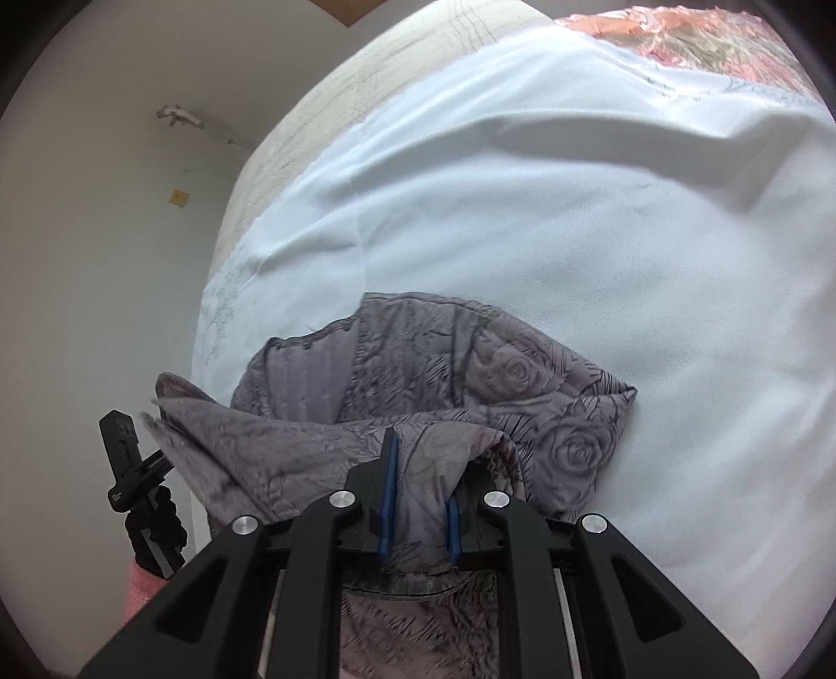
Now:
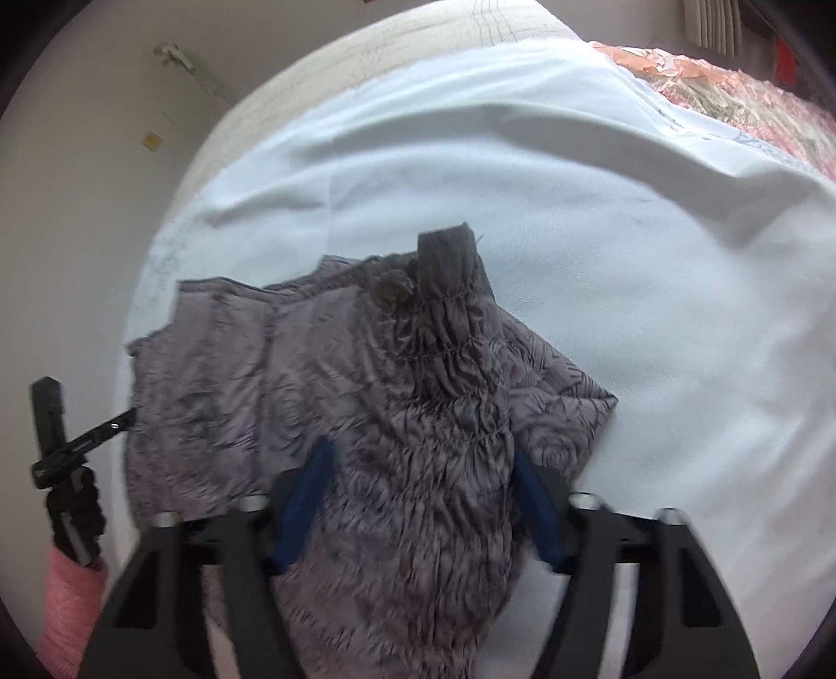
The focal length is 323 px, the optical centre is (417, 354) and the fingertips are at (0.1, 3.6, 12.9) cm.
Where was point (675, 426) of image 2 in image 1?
[698, 408]
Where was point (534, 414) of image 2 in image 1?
[557, 417]
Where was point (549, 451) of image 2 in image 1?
[574, 448]
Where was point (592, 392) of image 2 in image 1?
[612, 387]
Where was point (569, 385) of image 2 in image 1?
[590, 384]
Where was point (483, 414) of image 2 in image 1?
[507, 423]
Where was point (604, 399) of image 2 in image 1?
[623, 392]
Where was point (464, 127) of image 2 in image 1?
[466, 147]
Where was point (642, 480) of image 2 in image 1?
[670, 465]
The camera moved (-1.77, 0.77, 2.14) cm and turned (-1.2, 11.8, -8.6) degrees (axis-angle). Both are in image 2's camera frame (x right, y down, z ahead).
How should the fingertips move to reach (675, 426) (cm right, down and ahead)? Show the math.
Match in image 1: (698, 408)
Lens distortion: large, but it mostly cancels out here
Corrected for the turn = (698, 408) rotated by (1.2, -11.8, 8.6) degrees = (588, 426)
Parallax in x = 588 − 675 = -87 px
Pixels from centre = 588 − 417 = 171 px
Depth = (focal length × move right − pixels from centre × move ahead) / parallax = (323 × (-1.77) − 171 × 2.14) / (-87) = (-571.71 − 365.94) / (-87) = -937.65 / (-87) = 10.8 cm
Right of the camera ≈ 11.7 cm
Down from the camera ≈ 3.3 cm
From the fingertips = (right, down, depth) − fingertips = (11.7, 3.3, 10.8) − (0.1, 3.6, 12.9) = (11.6, -0.3, -2.1) cm
Is that point where the fingertips would close? no
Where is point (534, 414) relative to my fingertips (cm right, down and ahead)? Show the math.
Match in image 1: (557, 417)
Lens distortion: small
Corrected for the turn = (557, 417) rotated by (1.2, -11.8, 8.6) degrees = (474, 421)
Parallax in x = 474 − 534 = -60 px
Pixels from centre = 474 − 417 = 57 px
Depth = (focal length × move right − pixels from centre × move ahead) / parallax = (323 × (-1.77) − 57 × 2.14) / (-60) = (-571.71 − 121.98) / (-60) = -693.69 / (-60) = 11.6 cm
Right of the camera ≈ 4.5 cm
Down from the camera ≈ 2.3 cm
From the fingertips = (right, down, depth) − fingertips = (4.5, 2.3, 11.6) − (0.1, 3.6, 12.9) = (4.4, -1.3, -1.3) cm
Is that point where the fingertips would close? maybe
